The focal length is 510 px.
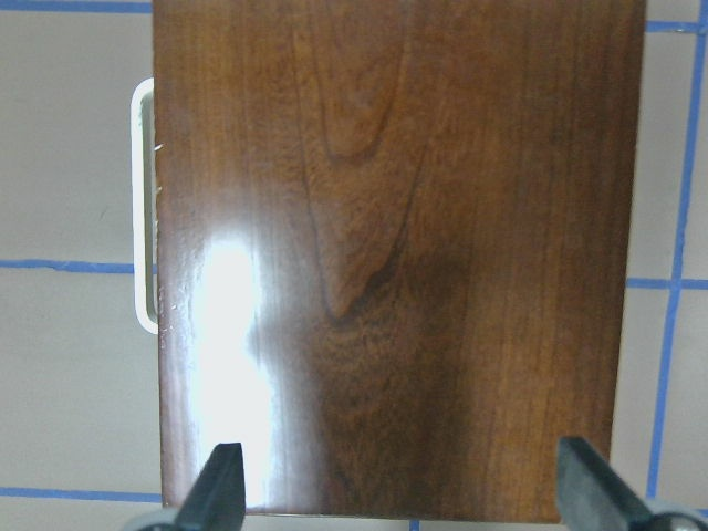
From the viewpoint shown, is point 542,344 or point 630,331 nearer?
point 542,344

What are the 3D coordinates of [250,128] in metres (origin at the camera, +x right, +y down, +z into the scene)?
(-0.057, -0.074, 0.274)

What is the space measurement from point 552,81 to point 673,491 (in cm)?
47.4

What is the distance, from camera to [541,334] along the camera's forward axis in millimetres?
288

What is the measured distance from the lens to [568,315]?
11.28 inches

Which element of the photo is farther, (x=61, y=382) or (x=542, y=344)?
(x=61, y=382)

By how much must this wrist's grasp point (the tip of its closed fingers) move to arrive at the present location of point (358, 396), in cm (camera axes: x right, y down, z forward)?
(-1.1, 1.6, 13.2)

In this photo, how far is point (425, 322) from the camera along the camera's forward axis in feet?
0.941

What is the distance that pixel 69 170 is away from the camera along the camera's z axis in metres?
0.485

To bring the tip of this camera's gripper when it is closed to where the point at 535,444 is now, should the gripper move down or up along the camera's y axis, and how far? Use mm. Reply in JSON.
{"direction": "down", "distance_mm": 44}

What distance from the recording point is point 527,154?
27.6 cm

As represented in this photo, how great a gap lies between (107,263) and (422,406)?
0.353m

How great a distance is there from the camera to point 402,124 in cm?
27.4

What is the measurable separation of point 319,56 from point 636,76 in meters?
0.168

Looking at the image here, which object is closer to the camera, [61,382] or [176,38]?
[176,38]

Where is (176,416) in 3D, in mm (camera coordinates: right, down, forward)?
(-103, 85, 292)

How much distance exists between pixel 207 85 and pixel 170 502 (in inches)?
9.29

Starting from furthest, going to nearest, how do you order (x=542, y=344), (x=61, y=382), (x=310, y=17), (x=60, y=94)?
(x=61, y=382)
(x=60, y=94)
(x=542, y=344)
(x=310, y=17)

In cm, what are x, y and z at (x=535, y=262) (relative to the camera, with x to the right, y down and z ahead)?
(9.9, -0.3, 28.3)

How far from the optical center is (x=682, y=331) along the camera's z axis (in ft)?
1.663

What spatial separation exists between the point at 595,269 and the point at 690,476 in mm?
387

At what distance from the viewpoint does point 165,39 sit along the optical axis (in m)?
0.268

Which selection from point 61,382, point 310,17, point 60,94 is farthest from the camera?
point 61,382

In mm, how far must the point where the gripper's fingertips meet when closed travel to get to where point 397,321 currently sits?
130

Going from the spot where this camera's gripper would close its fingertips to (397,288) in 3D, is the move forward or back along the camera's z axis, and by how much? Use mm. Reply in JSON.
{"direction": "forward", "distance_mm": 124}

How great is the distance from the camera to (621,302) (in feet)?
0.938

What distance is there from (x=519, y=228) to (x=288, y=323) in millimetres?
138
